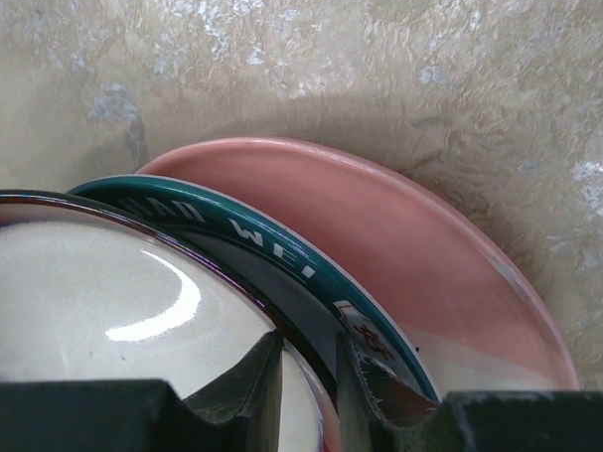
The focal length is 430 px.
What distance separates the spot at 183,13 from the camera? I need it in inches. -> ~6.3 in
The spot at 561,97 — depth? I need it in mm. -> ~120 mm
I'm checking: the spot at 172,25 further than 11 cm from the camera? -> Yes
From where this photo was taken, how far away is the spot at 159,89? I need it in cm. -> ~18.1 cm
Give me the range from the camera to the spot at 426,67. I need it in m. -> ~0.132 m
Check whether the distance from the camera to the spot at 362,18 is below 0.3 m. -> Yes
